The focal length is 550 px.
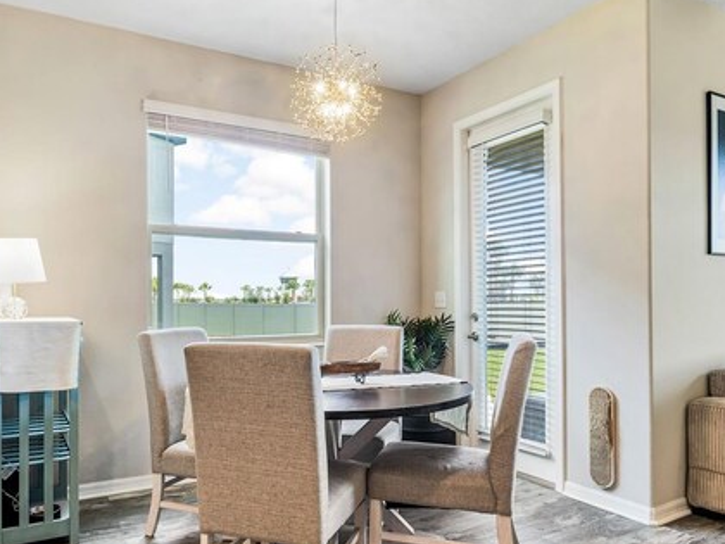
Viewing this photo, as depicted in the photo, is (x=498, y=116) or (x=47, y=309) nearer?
(x=47, y=309)

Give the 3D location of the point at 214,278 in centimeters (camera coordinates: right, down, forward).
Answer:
(-99, 5, 360)

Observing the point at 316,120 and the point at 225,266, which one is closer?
the point at 316,120

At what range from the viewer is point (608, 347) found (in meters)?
3.10

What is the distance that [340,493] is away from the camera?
1899 mm

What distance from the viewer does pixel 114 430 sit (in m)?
3.09

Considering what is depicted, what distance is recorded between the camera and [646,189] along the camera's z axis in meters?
2.97

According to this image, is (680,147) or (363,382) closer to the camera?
(363,382)

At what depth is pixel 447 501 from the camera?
6.68 feet

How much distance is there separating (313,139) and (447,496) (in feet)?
8.79

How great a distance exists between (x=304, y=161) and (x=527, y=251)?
167 centimetres

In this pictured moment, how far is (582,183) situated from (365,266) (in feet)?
5.23

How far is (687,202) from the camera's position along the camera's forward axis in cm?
313

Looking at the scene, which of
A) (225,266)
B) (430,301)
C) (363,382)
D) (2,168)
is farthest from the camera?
(430,301)

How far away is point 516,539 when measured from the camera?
2.47 meters

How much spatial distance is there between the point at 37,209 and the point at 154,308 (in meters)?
0.86

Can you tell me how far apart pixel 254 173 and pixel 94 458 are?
6.82 feet

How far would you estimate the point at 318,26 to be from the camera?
3371mm

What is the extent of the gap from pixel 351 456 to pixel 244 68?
2660 millimetres

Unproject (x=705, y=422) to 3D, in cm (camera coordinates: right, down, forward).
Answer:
(179, 80, 301)

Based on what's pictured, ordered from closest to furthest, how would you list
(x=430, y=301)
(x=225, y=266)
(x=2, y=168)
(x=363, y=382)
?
1. (x=363, y=382)
2. (x=2, y=168)
3. (x=225, y=266)
4. (x=430, y=301)

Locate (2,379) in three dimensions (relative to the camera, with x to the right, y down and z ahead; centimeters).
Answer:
(-156, 46, 224)

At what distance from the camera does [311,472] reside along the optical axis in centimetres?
169
